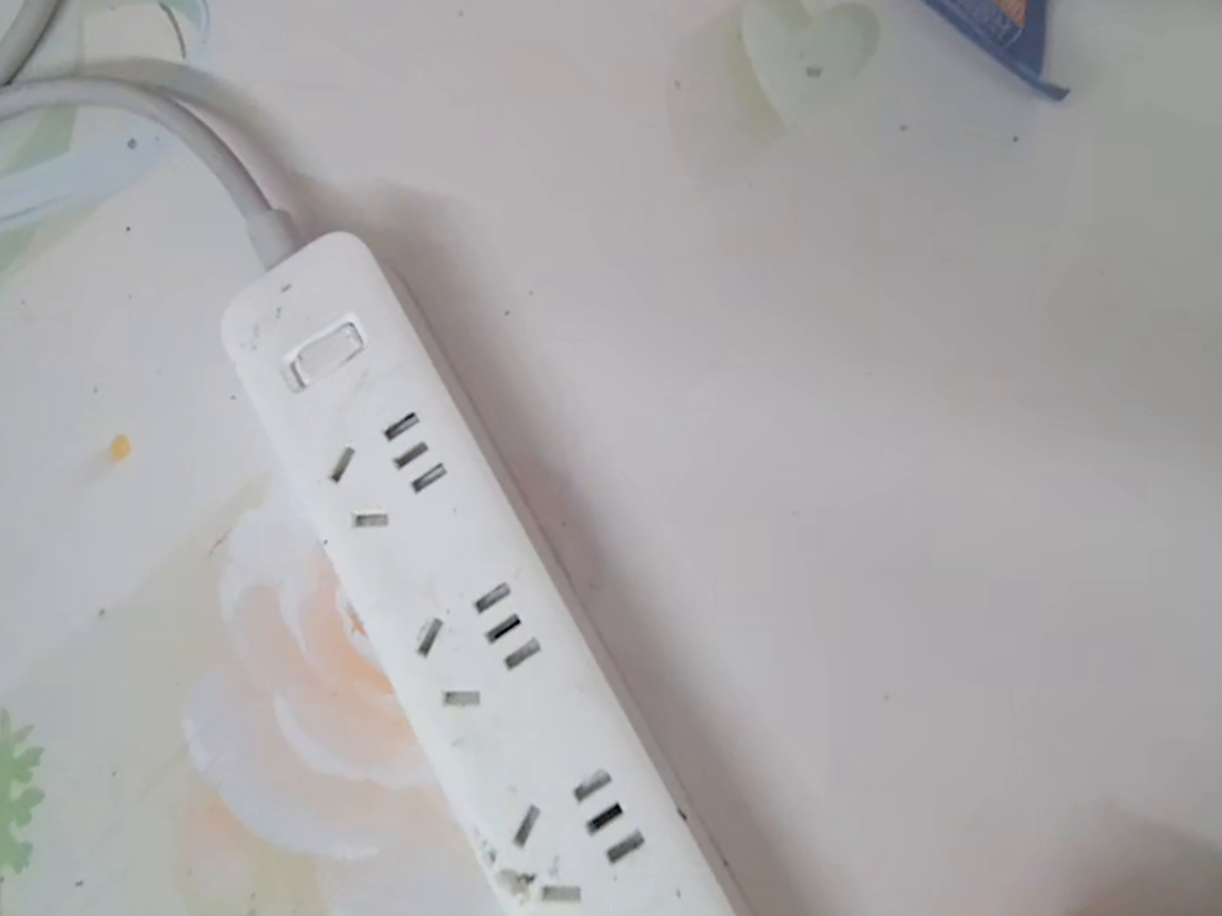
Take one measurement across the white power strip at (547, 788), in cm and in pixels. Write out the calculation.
Physical span ≈ 4.0 cm
Opposite edges: (467, 829), (643, 741)
Apparent span = √((643 − 467)² + (829 − 741)²) = 197 px
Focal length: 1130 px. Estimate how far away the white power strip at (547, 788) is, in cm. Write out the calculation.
Depth = focal length × physical span ÷ apparent span = 1130 × 4.0 ÷ 197 = 22.9 cm
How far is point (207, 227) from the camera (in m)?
0.300
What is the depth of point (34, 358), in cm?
30.1
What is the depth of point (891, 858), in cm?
24.0
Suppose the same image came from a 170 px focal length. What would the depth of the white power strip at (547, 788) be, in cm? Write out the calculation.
Depth = focal length × physical span ÷ apparent span = 170 × 4.0 ÷ 197 = 3.5 cm
